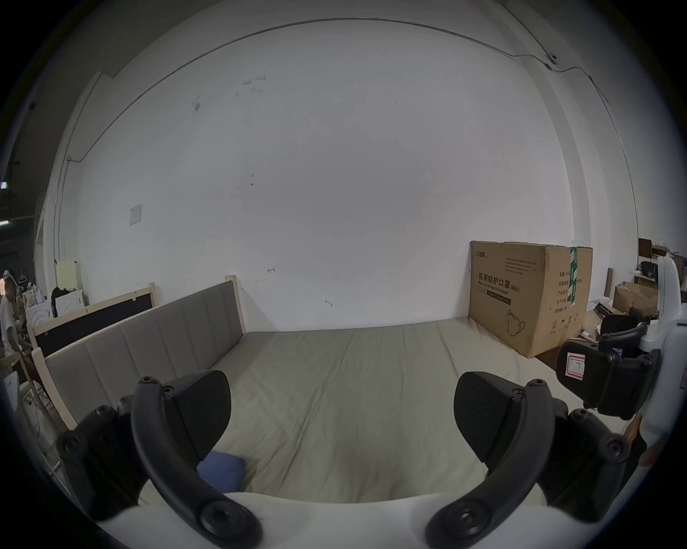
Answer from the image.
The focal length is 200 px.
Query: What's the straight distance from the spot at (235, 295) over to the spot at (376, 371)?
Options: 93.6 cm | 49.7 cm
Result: 93.6 cm
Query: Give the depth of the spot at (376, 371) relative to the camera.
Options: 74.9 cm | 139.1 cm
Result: 74.9 cm
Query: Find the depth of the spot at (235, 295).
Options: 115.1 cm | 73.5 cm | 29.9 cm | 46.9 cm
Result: 115.1 cm
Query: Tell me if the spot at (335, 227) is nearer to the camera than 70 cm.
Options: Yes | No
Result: No
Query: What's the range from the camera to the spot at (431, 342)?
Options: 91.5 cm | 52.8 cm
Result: 91.5 cm
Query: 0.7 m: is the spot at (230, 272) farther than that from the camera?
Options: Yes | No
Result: Yes
